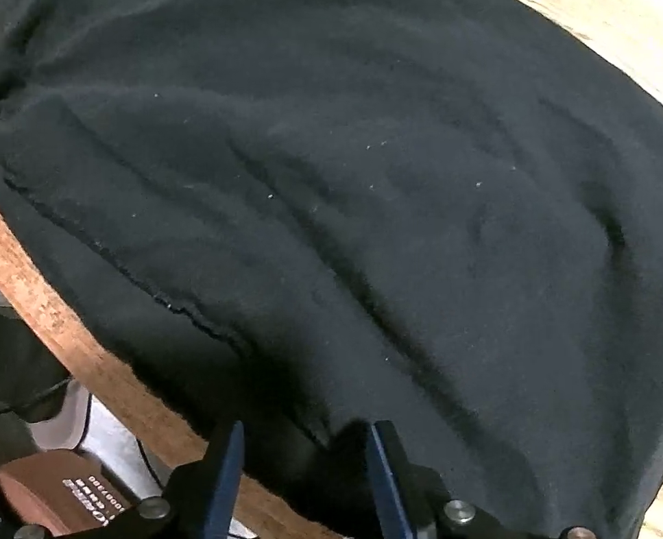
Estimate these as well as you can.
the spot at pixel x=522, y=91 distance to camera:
16.0 centimeters
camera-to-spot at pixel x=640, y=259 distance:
14.3 centimeters
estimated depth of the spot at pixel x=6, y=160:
14.6 centimeters
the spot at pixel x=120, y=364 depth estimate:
14.6 centimeters
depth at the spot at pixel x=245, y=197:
14.5 centimeters
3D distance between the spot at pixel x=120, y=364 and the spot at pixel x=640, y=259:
21.4 centimeters
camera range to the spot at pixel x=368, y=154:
14.3 centimeters
